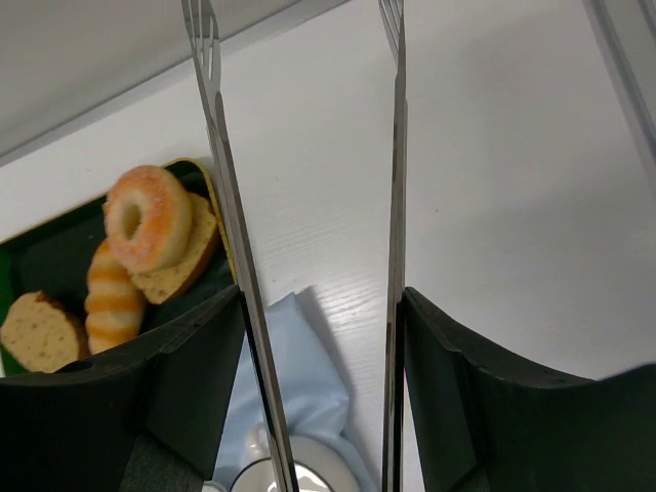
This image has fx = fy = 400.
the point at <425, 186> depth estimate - 13 in
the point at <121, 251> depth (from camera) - 14 in
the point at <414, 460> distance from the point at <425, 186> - 9 in
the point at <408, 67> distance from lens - 14 in
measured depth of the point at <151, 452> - 3 in
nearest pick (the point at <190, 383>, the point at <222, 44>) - the point at <190, 383>
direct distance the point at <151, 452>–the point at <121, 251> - 12 in
